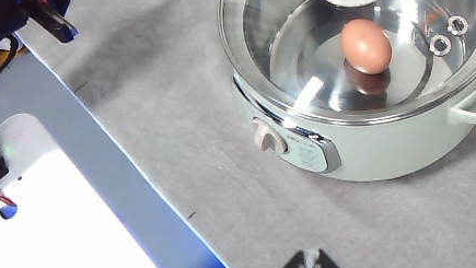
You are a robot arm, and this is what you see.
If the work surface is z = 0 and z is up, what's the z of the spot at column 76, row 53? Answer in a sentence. Measured up from the work surface, the spot at column 76, row 53 is at 0.00 m.
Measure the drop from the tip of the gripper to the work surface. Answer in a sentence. The tool tip's height over the work surface is 0.33 m.
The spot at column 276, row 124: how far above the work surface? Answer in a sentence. Relative to the work surface, the height of the spot at column 276, row 124 is 0.11 m.
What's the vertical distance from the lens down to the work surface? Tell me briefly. The lens's height over the work surface is 0.46 m.
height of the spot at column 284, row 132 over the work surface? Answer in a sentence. Measured up from the work surface, the spot at column 284, row 132 is at 0.10 m.
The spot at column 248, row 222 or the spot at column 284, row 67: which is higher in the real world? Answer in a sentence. The one that's higher is the spot at column 284, row 67.
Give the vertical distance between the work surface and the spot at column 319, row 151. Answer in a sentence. Relative to the work surface, the height of the spot at column 319, row 151 is 0.09 m.
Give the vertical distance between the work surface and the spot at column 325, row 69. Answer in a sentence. Relative to the work surface, the height of the spot at column 325, row 69 is 0.02 m.
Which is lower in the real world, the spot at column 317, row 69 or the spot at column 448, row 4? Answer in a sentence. The one that's lower is the spot at column 317, row 69.
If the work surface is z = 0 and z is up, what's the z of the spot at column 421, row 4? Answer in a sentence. The spot at column 421, row 4 is 0.06 m above the work surface.
